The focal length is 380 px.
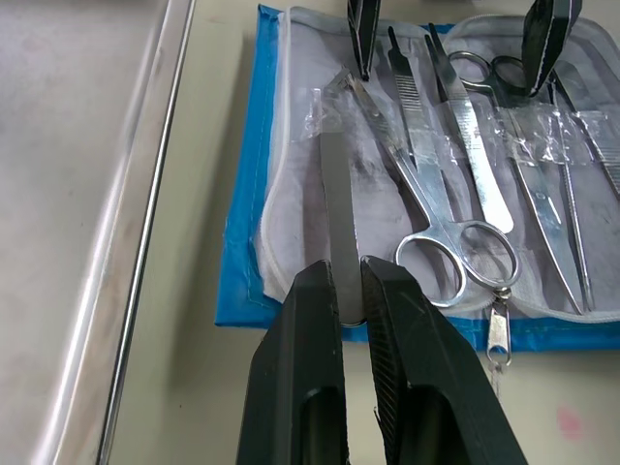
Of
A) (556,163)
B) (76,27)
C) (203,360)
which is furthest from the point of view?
(76,27)

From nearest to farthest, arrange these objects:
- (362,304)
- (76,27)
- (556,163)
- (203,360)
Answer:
(362,304)
(203,360)
(556,163)
(76,27)

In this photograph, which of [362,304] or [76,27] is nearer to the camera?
[362,304]

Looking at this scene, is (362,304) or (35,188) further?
(35,188)

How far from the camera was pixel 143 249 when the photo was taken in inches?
5.58

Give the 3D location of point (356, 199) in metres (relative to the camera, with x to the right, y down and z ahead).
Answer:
(0.017, -0.012, 0.140)

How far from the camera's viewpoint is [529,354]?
4.88 inches

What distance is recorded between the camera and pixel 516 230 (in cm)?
14.3

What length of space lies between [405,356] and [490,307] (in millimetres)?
77

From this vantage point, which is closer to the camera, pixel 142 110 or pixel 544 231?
pixel 544 231

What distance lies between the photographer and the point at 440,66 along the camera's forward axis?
18.3cm

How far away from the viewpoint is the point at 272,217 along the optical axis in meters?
0.126

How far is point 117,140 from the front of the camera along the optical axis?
0.561ft

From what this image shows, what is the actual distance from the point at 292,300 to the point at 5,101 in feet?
0.655

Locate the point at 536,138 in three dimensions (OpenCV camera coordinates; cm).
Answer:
(9.8, -4.0, 16.5)

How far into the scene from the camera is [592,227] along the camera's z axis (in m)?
0.143

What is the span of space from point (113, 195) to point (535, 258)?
165 mm

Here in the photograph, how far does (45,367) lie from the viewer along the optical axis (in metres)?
0.125

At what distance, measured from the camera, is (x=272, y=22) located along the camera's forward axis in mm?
190

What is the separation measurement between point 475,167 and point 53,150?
184mm

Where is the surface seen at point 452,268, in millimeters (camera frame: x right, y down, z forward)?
(49, 13, 130)

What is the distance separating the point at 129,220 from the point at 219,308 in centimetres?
5.9

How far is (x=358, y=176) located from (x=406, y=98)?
55 mm
